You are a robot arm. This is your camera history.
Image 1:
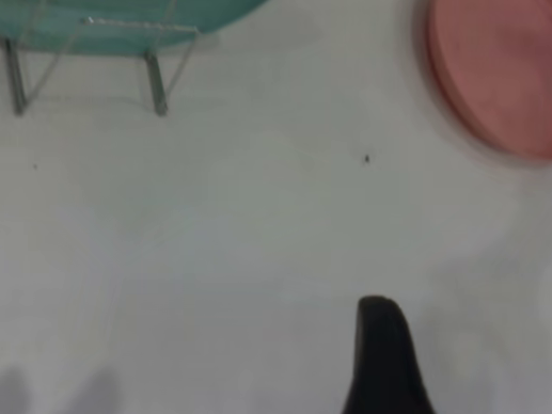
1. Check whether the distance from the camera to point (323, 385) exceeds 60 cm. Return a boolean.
false
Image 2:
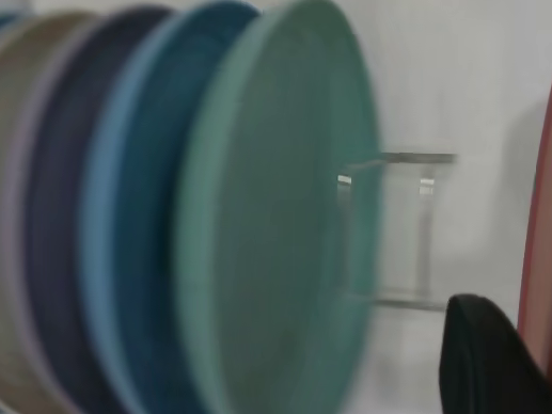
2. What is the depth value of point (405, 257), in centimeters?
30.4 cm
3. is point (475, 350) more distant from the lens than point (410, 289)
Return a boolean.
false
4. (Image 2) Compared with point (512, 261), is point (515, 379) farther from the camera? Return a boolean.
false
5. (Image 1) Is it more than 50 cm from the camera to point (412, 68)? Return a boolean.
false
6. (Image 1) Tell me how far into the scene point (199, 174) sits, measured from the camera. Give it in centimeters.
30.2 cm
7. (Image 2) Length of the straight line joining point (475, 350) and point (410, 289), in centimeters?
20.0 cm
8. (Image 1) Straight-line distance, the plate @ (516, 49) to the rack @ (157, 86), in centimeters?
24.0 cm
